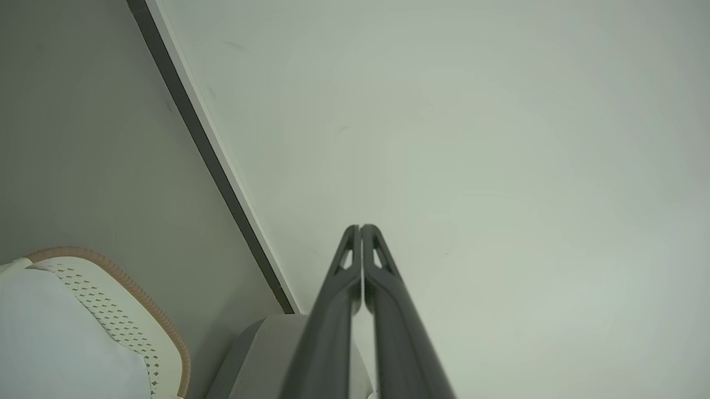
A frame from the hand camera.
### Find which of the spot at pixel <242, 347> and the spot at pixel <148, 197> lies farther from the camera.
the spot at pixel <242, 347>

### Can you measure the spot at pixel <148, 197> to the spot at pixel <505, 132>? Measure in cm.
77.0 cm

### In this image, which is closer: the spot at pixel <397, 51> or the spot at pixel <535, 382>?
the spot at pixel <397, 51>

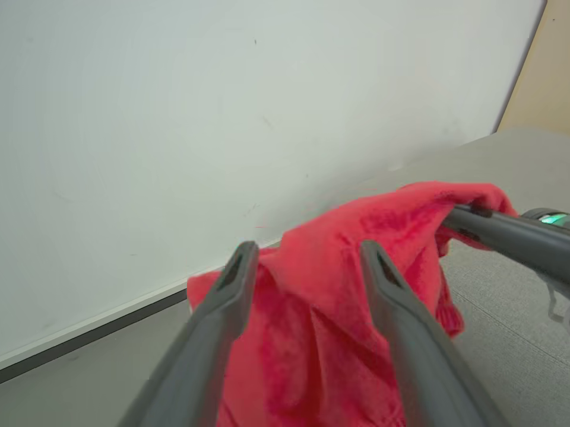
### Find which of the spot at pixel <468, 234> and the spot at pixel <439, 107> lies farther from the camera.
the spot at pixel <439, 107>

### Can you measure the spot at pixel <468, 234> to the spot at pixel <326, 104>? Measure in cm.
70.9 cm

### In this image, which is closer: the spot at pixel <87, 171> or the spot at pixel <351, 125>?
the spot at pixel <87, 171>

